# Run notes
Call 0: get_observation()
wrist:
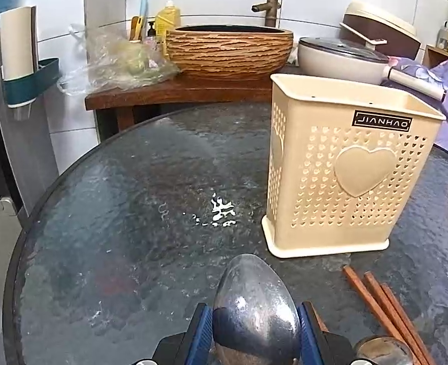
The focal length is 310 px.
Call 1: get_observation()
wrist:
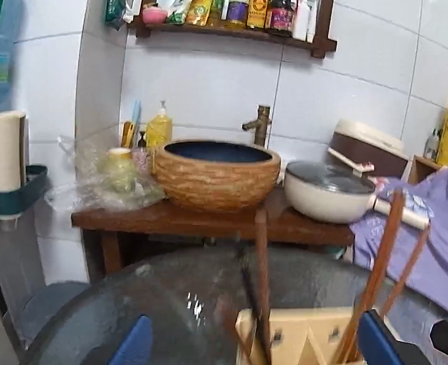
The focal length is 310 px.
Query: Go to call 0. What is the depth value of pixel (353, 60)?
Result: About 73.7 cm from the camera.
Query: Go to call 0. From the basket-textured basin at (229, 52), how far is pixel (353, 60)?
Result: Approximately 33.0 cm.
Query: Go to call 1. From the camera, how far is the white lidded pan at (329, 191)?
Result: Close to 78.3 cm.
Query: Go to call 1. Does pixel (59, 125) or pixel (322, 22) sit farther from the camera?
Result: That would be pixel (322, 22).
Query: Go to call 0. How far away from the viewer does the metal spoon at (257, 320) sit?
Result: I'd say 10.2 cm.
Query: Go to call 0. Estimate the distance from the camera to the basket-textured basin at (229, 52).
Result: Depth: 75.1 cm.
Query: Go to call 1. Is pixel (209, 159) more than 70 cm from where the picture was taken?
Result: yes
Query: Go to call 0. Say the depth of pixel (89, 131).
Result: About 87.5 cm from the camera.
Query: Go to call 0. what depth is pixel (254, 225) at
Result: Maybe 32.3 cm.
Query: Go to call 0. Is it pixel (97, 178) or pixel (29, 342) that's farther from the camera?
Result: pixel (97, 178)
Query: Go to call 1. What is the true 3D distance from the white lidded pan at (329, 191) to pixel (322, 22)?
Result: The distance is about 69.9 cm.
